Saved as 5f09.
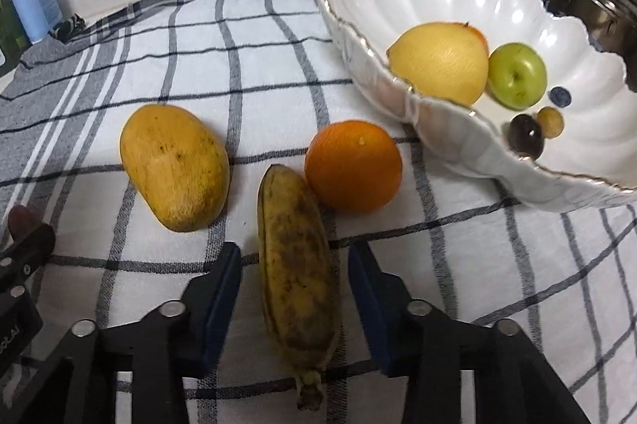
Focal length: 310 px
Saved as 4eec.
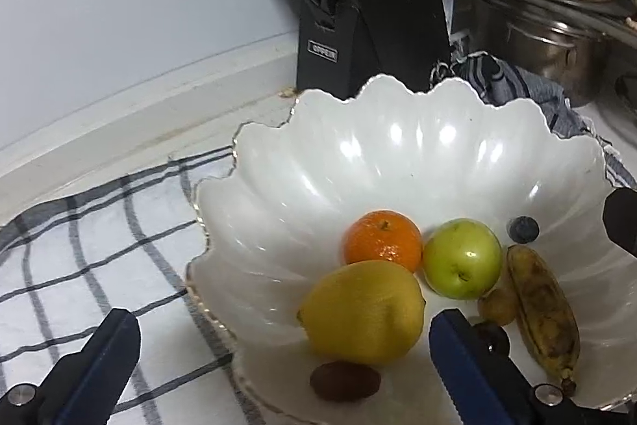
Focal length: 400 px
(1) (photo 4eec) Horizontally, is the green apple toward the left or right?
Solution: Right
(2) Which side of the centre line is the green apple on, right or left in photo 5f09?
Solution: Right
